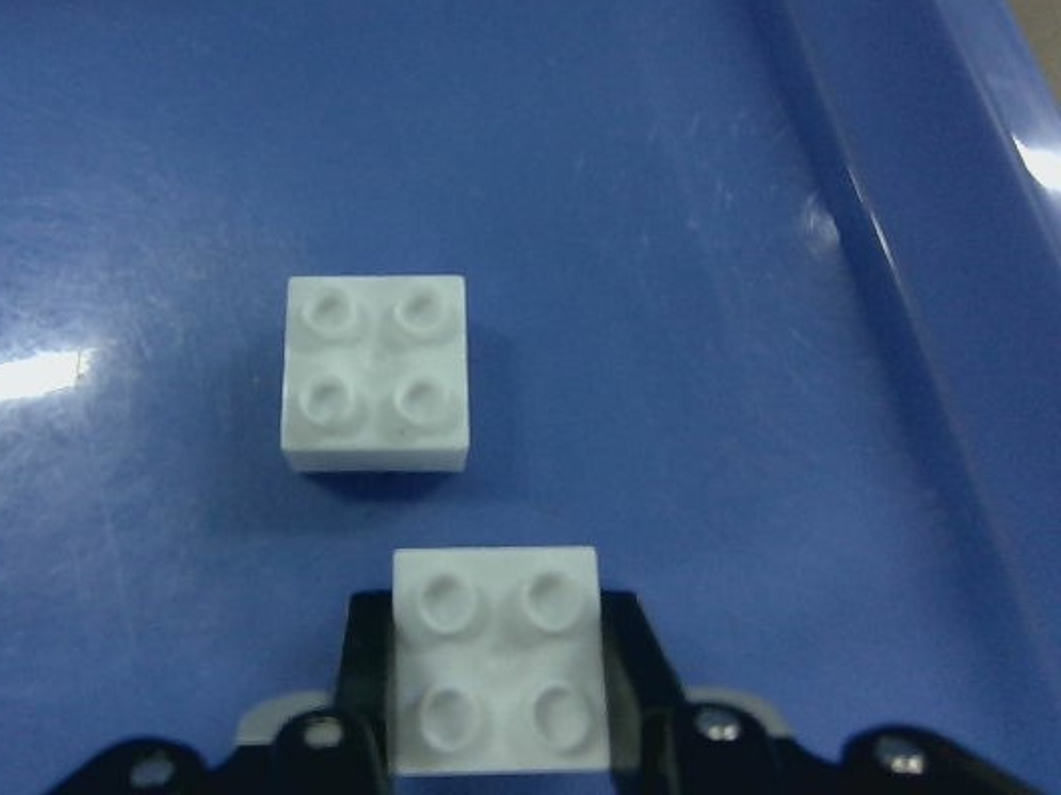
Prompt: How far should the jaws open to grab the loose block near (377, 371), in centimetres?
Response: 3.2

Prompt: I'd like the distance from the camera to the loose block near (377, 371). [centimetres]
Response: 16.2

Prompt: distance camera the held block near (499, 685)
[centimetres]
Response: 13.9

